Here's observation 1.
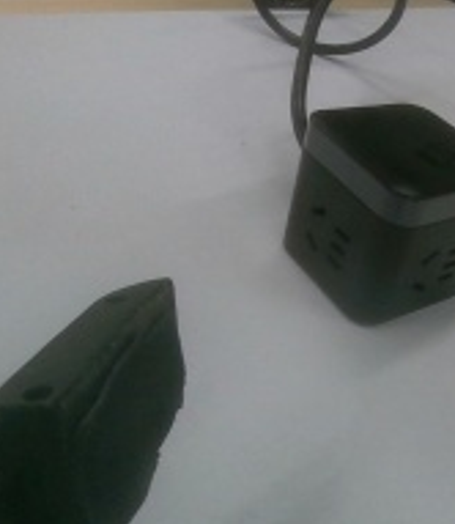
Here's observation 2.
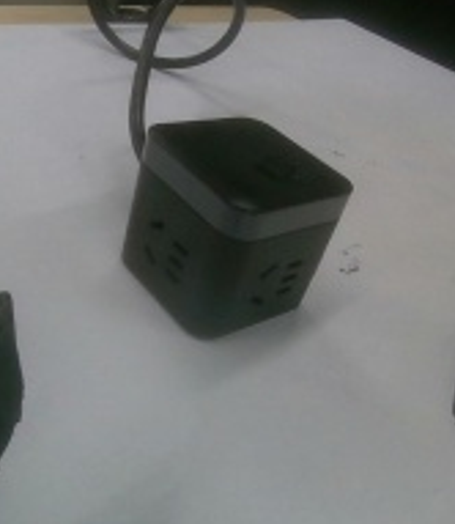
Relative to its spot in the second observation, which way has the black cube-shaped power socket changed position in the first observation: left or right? Right
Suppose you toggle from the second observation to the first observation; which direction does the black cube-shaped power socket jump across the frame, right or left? Right
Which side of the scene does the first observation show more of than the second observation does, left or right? Left
